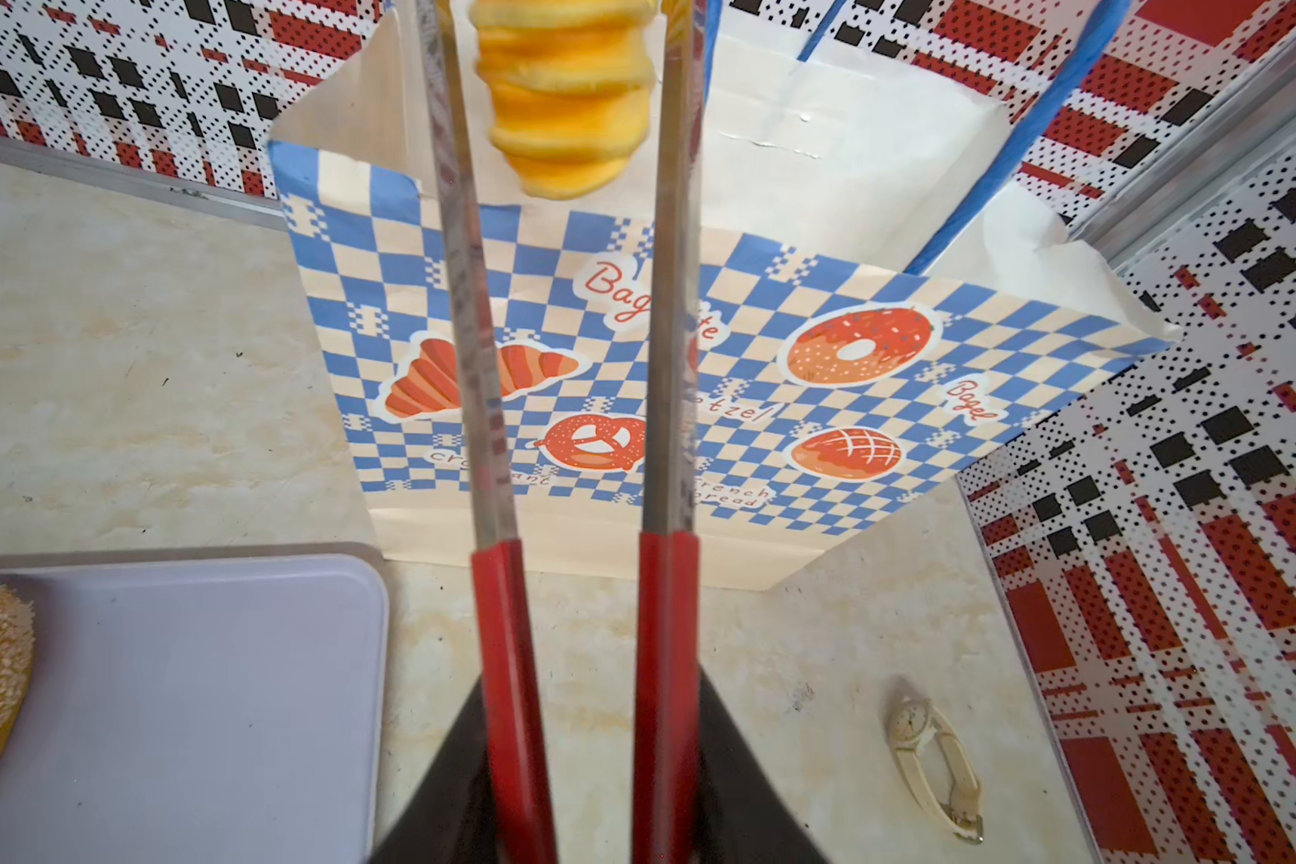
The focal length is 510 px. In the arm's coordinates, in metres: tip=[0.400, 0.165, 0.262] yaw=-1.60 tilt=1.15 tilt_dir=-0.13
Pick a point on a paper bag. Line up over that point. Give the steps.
Paper bag: pixel (834, 428)
Spot straight below the gripper: (583, 690)
Error right in the image ≈ 0.117 m
Error up in the image ≈ 0.103 m
Image right, in the arm's axes = (cos(yaw), sin(yaw)) = (cos(-1.60), sin(-1.60)) = (-0.029, -1.000)
Image up, in the arm's axes = (-sin(yaw), cos(yaw)) = (1.000, -0.029)
Move = error right × image right + error up × image up = 0.117 × (-0.029, -1.000) + 0.103 × (1.000, -0.029) = (0.100, -0.120) m
Target = tip + move = (0.400, 0.165) + (0.100, -0.120) = (0.500, 0.045) m
Distance to move = √(0.100² + (-0.120)²) = 0.156 m
Lined up already (within 0.02 m)? 0.156 ≥ 0.02, so no
